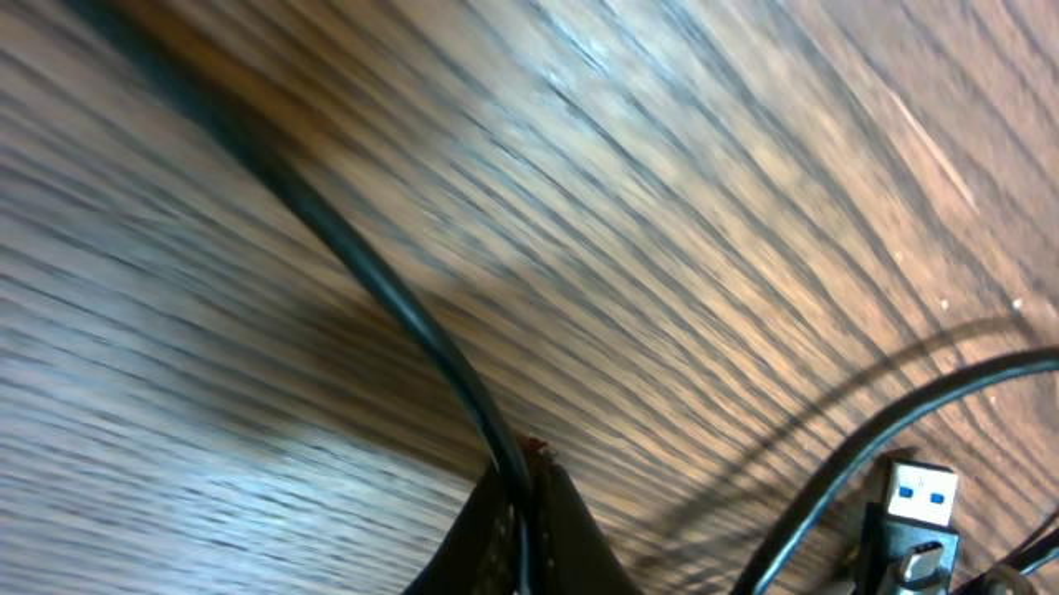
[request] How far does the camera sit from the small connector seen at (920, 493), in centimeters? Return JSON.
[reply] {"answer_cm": 11.7}
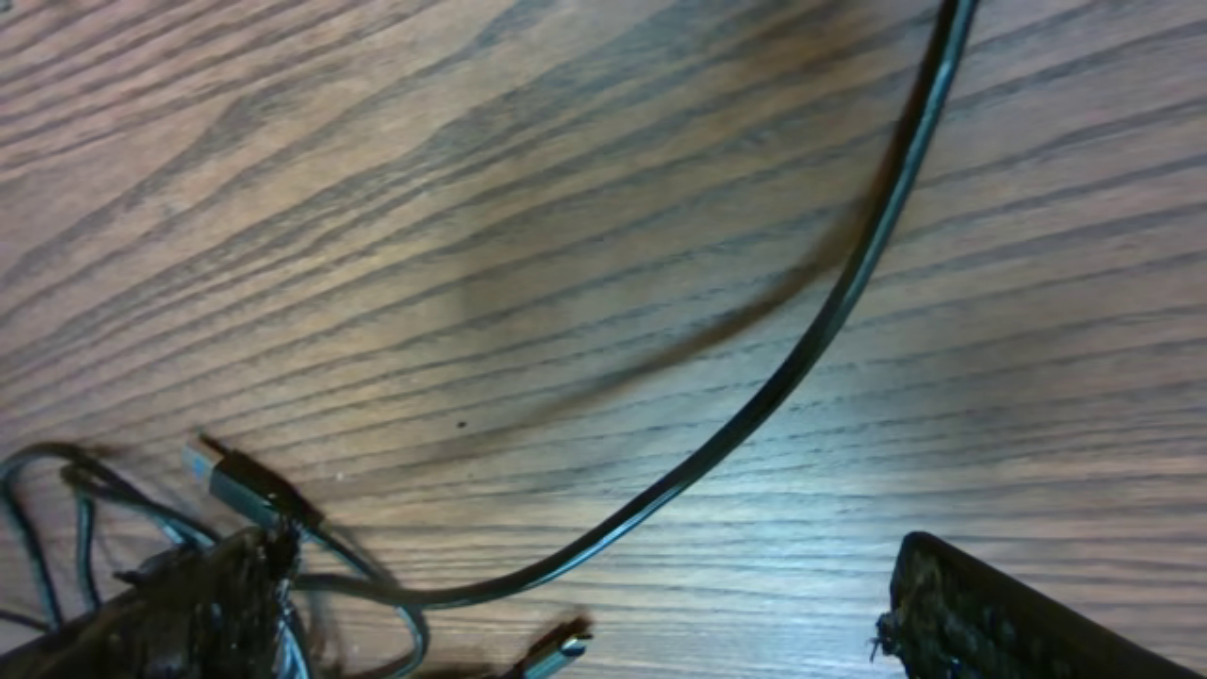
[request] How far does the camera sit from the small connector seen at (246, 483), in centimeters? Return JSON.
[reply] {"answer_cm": 19.0}
